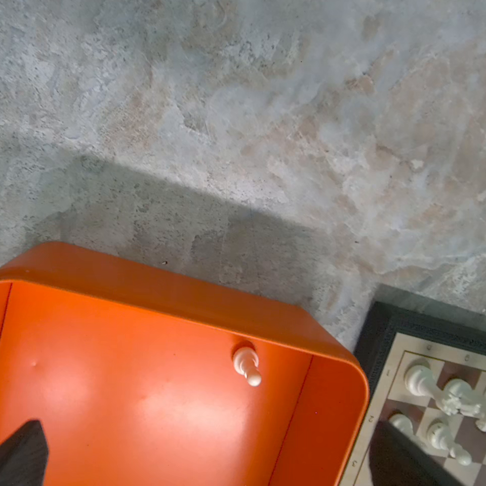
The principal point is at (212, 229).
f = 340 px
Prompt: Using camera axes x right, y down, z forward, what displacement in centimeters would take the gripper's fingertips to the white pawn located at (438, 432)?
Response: (15.4, 6.6, 13.1)

